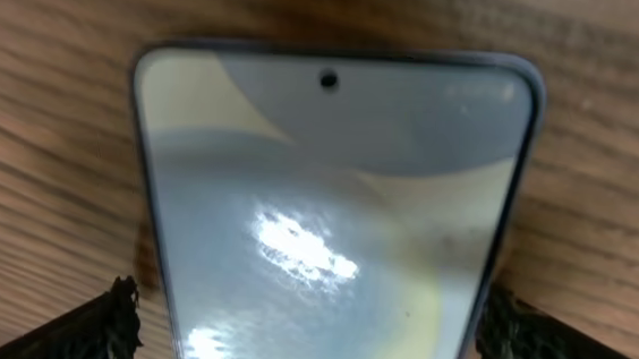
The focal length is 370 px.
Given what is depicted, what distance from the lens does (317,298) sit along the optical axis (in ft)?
0.285

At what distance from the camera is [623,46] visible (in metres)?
0.069

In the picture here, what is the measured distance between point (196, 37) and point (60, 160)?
0.149 ft

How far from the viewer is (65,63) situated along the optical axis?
7.6 cm

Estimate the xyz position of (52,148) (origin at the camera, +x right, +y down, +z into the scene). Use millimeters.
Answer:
(-62, -7, 84)

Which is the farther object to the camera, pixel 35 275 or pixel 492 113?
pixel 35 275

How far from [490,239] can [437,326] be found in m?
0.026

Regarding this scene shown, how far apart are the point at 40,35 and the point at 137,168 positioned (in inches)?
1.28

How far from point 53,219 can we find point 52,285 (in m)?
0.024

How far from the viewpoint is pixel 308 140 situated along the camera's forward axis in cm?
7.1

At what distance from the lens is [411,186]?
2.88 inches

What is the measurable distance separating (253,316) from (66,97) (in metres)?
0.066

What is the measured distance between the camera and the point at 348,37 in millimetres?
70

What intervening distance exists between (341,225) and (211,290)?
3.6cm

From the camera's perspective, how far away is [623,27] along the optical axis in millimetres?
67

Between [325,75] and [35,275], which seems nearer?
[325,75]

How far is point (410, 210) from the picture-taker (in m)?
0.075

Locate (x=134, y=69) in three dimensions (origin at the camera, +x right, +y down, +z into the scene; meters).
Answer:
(-0.038, -0.022, 0.074)

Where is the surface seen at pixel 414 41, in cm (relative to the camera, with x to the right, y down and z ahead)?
(1.8, -2.6, 7.0)

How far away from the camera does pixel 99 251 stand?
0.314 feet

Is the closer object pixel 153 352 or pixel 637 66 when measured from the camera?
pixel 637 66
